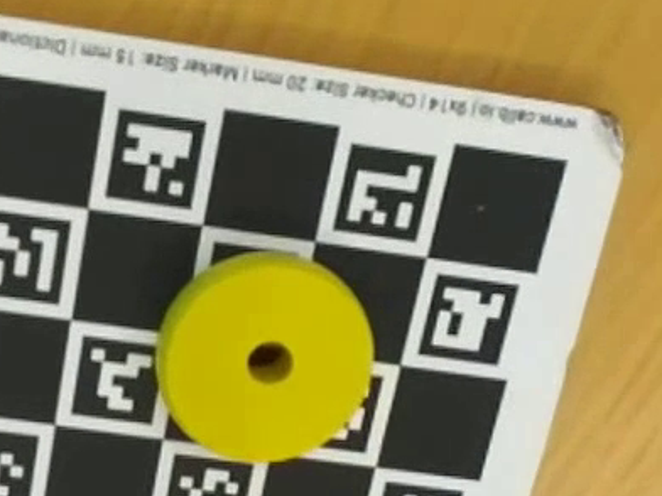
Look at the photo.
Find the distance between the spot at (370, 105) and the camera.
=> 0.214 m
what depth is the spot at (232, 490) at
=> 0.225 m
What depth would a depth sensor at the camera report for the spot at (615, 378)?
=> 0.247 m
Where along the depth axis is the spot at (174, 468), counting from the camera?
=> 0.222 m
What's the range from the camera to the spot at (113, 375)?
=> 0.216 m
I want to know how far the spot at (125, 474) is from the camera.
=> 0.220 m
